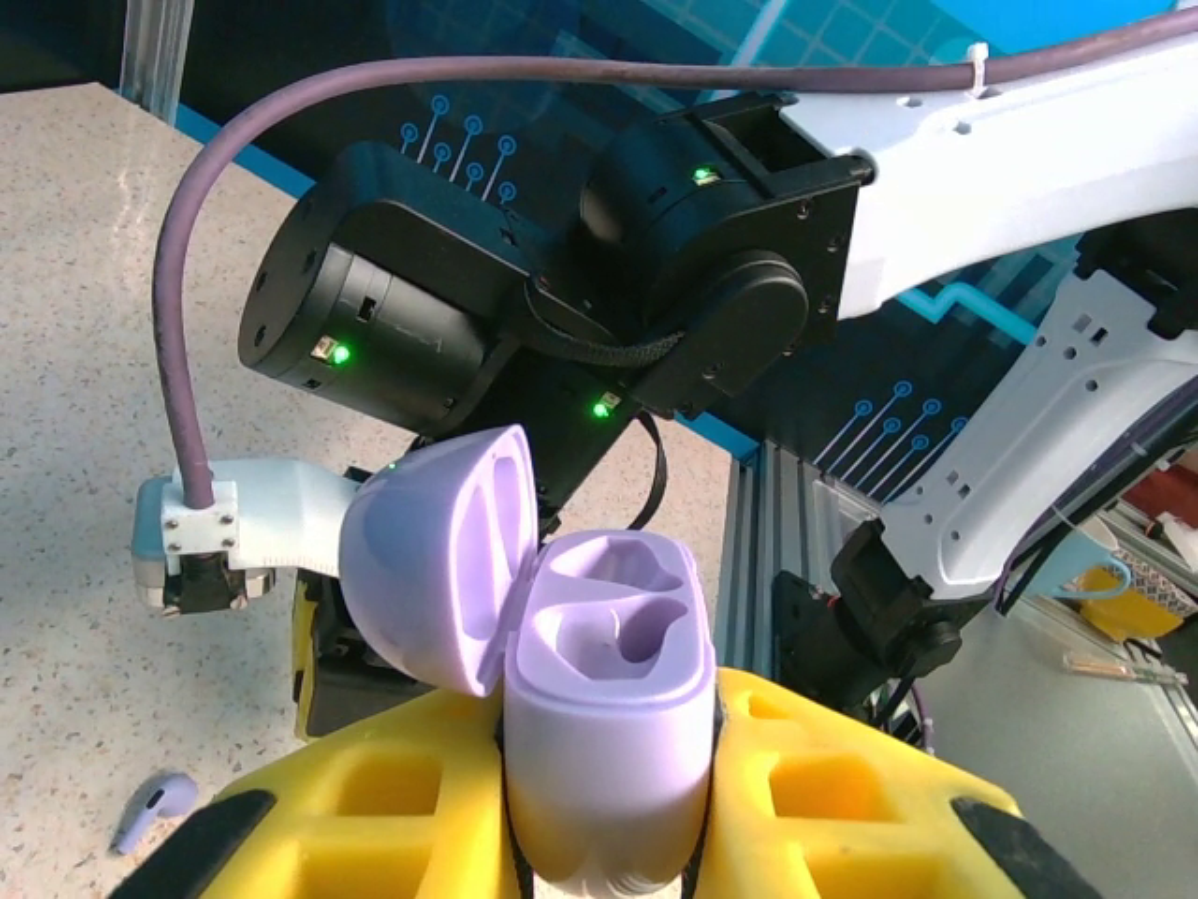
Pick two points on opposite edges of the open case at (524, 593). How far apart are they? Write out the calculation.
Actual size ≈ 5.0 cm
Opposite edges: (417, 449), (701, 831)
Size in pixels = √((701 − 417)² + (831 − 449)²) = 476 px
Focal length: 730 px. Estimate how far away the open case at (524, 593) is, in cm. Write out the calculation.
Depth = focal length × actual size ÷ size in pixels = 730 × 5.0 ÷ 476 = 7.7 cm
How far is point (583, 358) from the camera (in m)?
0.209
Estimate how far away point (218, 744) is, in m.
0.322
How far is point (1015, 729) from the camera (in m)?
0.630
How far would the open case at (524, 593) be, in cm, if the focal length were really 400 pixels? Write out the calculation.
Depth = focal length × actual size ÷ size in pixels = 400 × 5.0 ÷ 476 = 4.2 cm
